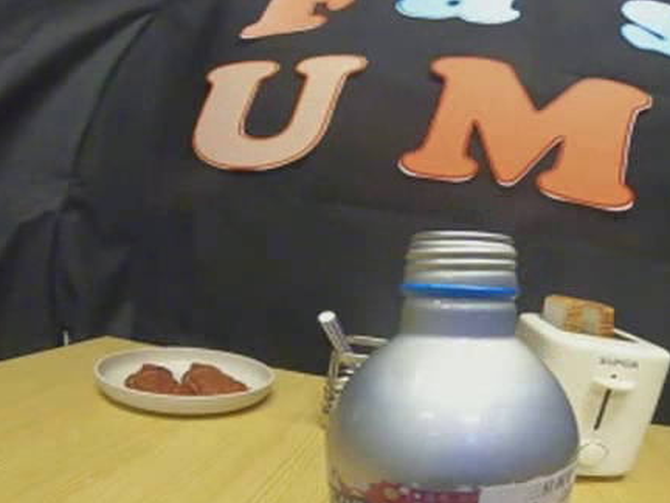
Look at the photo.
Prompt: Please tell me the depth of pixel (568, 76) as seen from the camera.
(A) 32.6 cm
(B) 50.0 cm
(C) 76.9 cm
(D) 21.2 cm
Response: C

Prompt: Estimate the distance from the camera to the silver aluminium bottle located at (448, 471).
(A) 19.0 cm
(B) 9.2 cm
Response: B

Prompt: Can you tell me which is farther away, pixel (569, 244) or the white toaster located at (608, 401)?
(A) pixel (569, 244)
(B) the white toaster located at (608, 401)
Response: A

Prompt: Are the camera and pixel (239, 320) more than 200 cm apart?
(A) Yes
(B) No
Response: B

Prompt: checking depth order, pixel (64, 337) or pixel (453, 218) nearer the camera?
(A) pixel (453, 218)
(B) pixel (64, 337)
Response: A

